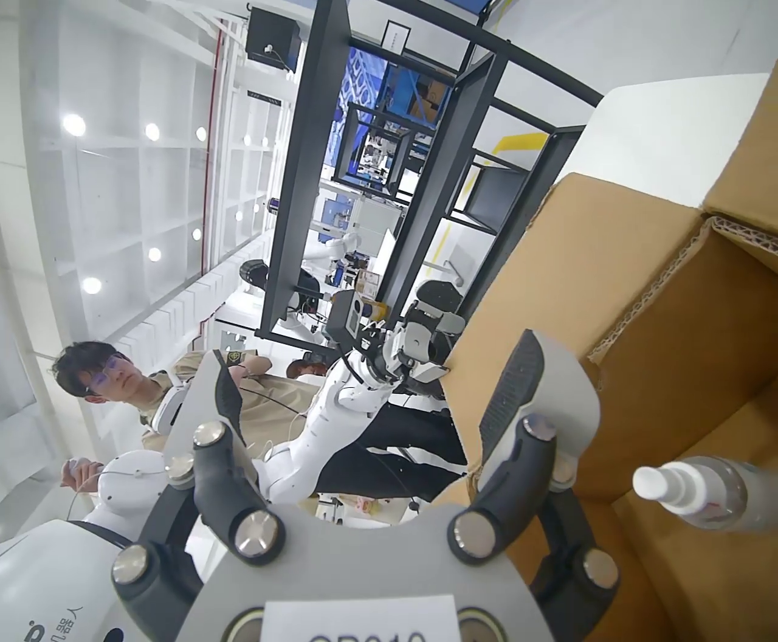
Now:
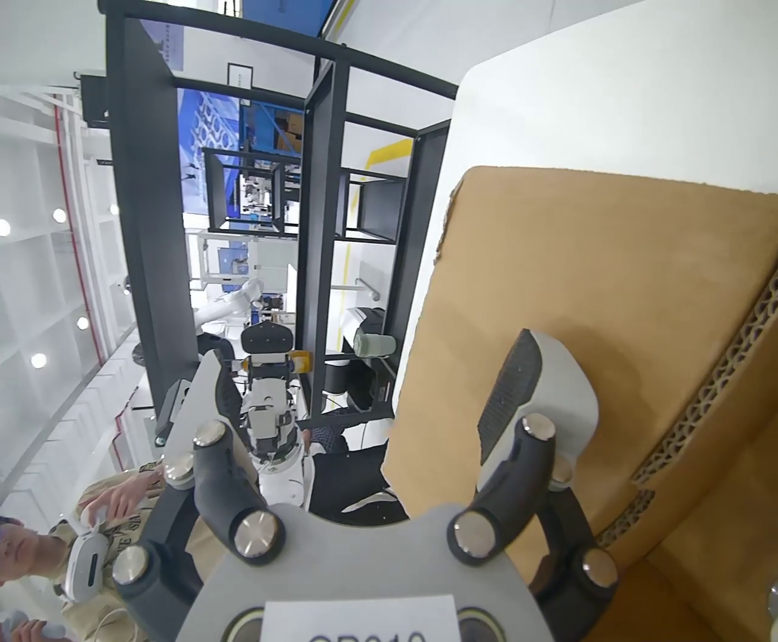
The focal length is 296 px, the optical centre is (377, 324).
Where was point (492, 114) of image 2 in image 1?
[614, 133]
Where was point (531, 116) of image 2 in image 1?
[645, 143]
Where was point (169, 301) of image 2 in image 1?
[296, 224]
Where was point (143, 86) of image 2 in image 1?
[330, 47]
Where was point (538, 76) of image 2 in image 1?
[662, 110]
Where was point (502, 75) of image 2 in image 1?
[634, 101]
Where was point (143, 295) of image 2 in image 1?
[285, 213]
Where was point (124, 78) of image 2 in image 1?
[323, 37]
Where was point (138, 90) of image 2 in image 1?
[326, 50]
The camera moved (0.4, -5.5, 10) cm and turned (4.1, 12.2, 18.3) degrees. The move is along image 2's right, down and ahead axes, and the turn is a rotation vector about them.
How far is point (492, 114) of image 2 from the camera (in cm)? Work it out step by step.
Same point in image 1: (614, 133)
Lens distortion: too large to triangulate
Depth ≈ 35.0 cm
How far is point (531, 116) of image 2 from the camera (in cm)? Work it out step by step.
Same point in image 1: (645, 143)
Lens distortion: too large to triangulate
Depth ≈ 29.6 cm
